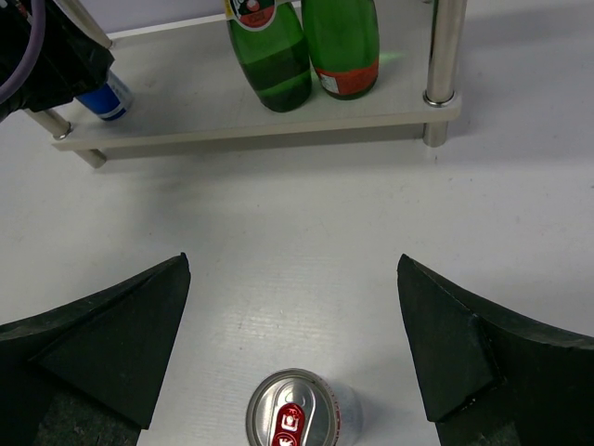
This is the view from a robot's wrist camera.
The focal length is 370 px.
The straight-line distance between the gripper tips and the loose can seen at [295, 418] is 10 cm.
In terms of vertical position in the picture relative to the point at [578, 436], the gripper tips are further up.
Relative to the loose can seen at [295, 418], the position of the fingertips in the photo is higher.
